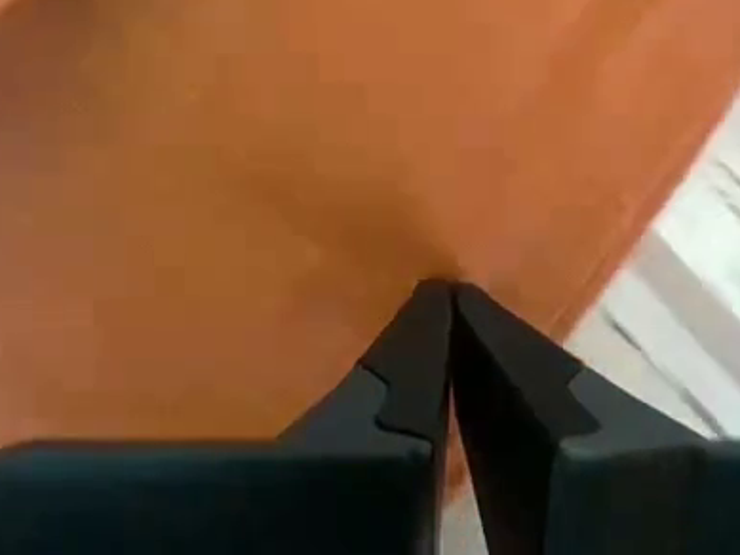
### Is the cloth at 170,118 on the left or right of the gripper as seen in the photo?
Left

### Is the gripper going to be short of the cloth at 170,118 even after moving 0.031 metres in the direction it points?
No

